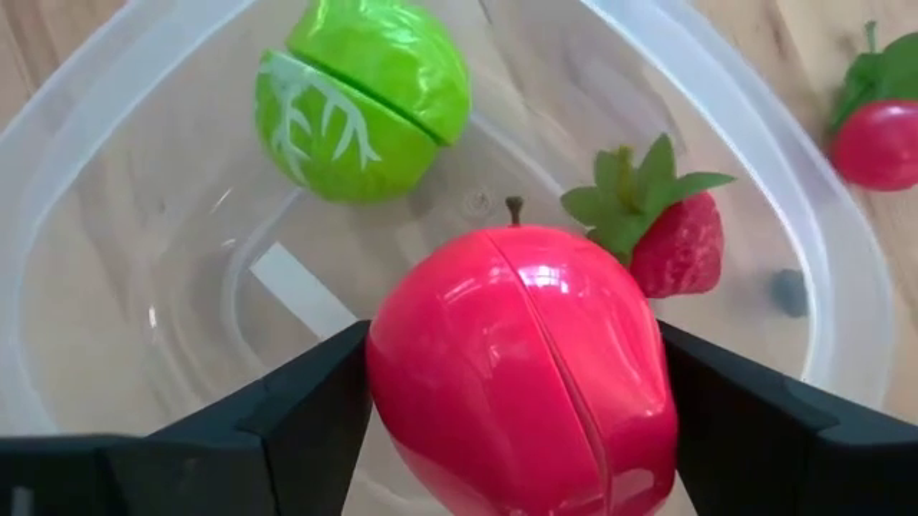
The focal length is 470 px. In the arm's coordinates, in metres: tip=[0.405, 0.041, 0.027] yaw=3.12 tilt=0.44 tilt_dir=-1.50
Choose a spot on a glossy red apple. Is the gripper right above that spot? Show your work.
Glossy red apple: pixel (518, 360)
Going straight down, the gripper lands at: (514, 339)
Error right in the picture: about -0.002 m
Error up in the picture: about 0.001 m
Picture right, in the arm's axes = (cos(yaw), sin(yaw)) = (cos(3.12), sin(3.12)) = (-1.000, 0.022)
Picture up, in the arm's axes = (-sin(yaw), cos(yaw)) = (-0.022, -1.000)
Move = error right * picture right + error up * picture up = -0.002 * (-1.000, 0.022) + 0.001 * (-0.022, -1.000) = (0.002, -0.001) m
Target = tip + move = (0.405, 0.041) + (0.002, -0.001) = (0.407, 0.040) m
Distance to move = sqrt(0.002^2 + (-0.001)^2) = 0.002 m
Lined up (within 0.02 m)? 0.002 < 0.02, so yes
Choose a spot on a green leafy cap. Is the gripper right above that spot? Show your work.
Green leafy cap: pixel (617, 207)
Going straight down, the gripper lands at: (514, 339)
Error right in the picture: about 0.029 m
Error up in the picture: about 0.036 m
Picture right, in the arm's axes = (cos(yaw), sin(yaw)) = (cos(3.12), sin(3.12)) = (-1.000, 0.022)
Picture up, in the arm's axes = (-sin(yaw), cos(yaw)) = (-0.022, -1.000)
Move = error right * picture right + error up * picture up = 0.029 * (-1.000, 0.022) + 0.036 * (-0.022, -1.000) = (-0.030, -0.035) m
Target = tip + move = (0.405, 0.041) + (-0.030, -0.035) = (0.375, 0.006) m
Distance to move = sqrt((-0.030)^2 + (-0.035)^2) = 0.046 m
Lined up (within 0.02 m)? 0.046 >= 0.02, so no
